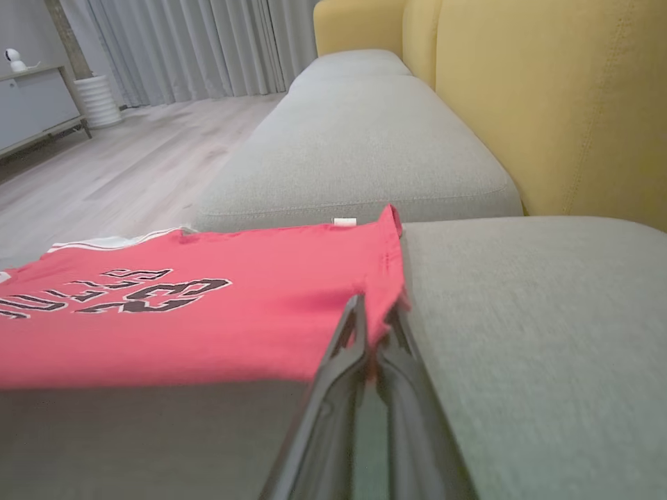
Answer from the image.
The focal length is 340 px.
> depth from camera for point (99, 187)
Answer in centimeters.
176.6 cm
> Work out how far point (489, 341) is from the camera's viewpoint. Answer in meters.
0.219 m
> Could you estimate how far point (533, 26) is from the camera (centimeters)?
52.2 cm
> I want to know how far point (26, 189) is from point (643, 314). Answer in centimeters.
249.3 cm
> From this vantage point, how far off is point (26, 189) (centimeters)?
190.1 cm
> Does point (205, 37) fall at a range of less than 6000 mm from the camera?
yep
